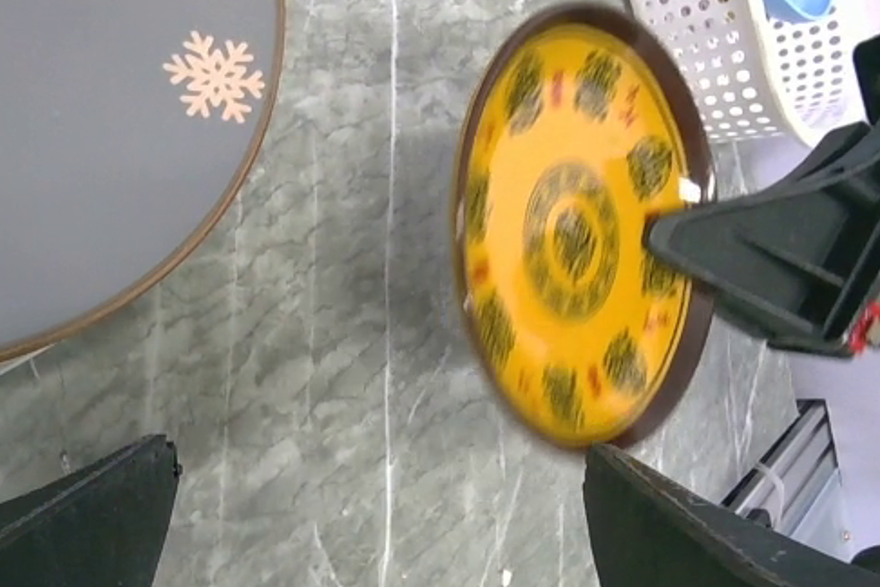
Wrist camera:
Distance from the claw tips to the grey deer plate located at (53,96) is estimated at 4.3 in.
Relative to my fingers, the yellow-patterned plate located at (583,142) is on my right.
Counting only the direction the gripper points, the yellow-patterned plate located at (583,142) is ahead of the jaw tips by 5.6 in.
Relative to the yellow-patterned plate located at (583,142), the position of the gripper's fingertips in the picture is lower.
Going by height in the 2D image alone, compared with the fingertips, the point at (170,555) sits lower.
